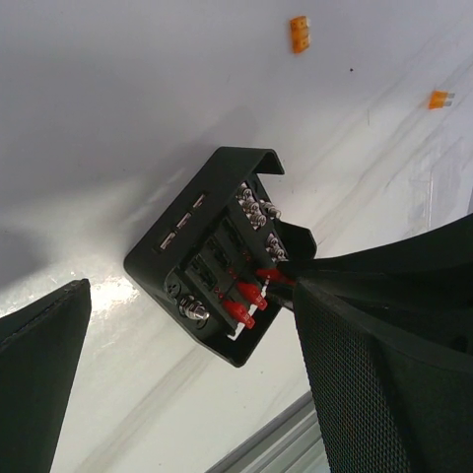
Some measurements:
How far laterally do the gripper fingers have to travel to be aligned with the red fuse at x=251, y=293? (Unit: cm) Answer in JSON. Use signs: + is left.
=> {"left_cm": -3.8}
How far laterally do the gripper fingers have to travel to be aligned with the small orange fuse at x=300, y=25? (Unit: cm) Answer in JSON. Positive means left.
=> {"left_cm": -6.9}
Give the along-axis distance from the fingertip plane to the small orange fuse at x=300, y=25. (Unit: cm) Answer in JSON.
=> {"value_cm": 15.6}
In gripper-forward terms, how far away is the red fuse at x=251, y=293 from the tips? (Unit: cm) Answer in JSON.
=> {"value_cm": 2.9}
